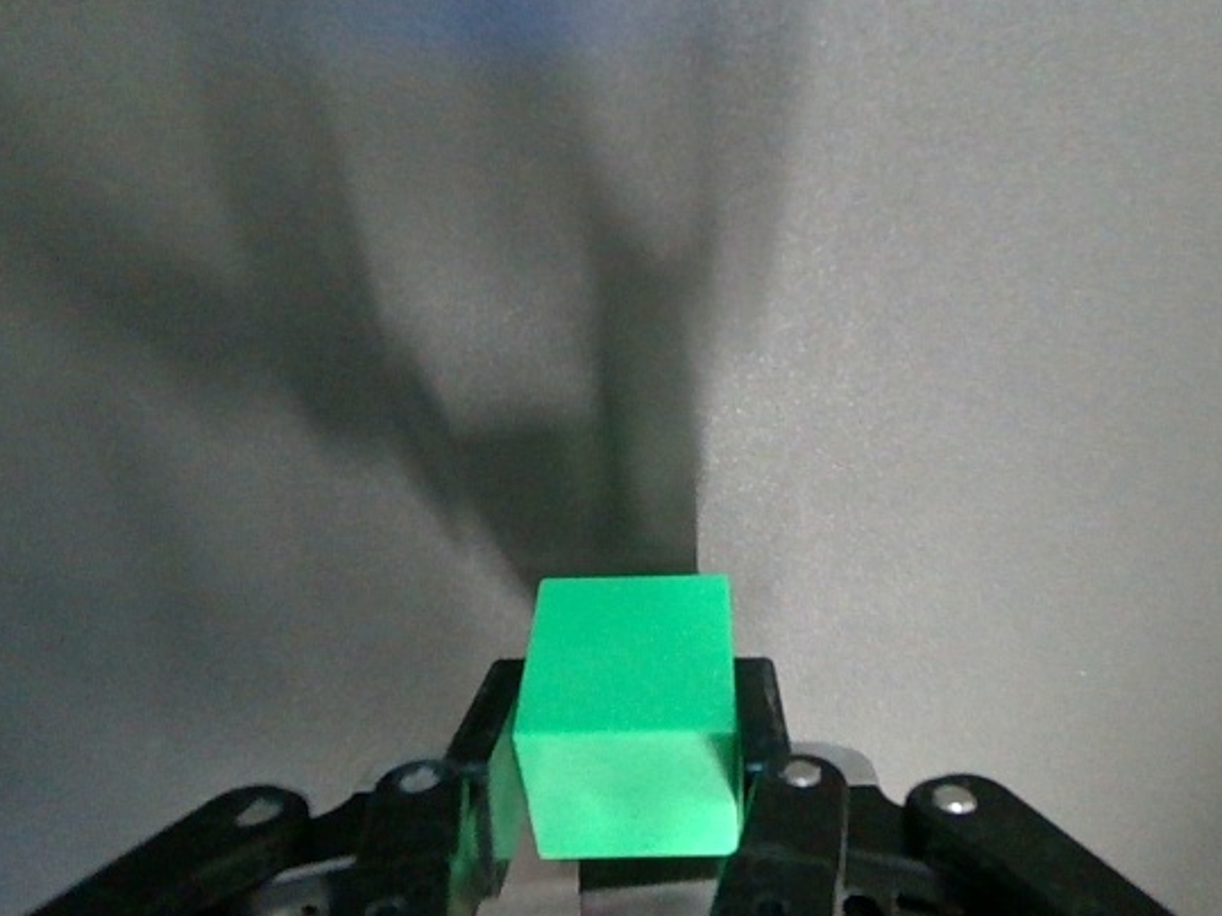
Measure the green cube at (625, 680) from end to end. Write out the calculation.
Real span ≈ 4.7 cm
Edges: (622, 576), (631, 857)
Span in the image = √((631 - 622)² + (857 - 576)²) = 281 px
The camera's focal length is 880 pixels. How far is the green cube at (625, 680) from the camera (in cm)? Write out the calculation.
Depth = focal length · real span / span in the image = 880 · 4.7 / 281 = 14.7 cm
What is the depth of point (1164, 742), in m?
0.243
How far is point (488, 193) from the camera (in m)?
0.141
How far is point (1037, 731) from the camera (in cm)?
23.4
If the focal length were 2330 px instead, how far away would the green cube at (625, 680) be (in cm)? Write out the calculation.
Depth = focal length · real span / span in the image = 2330 · 4.7 / 281 = 39.0 cm
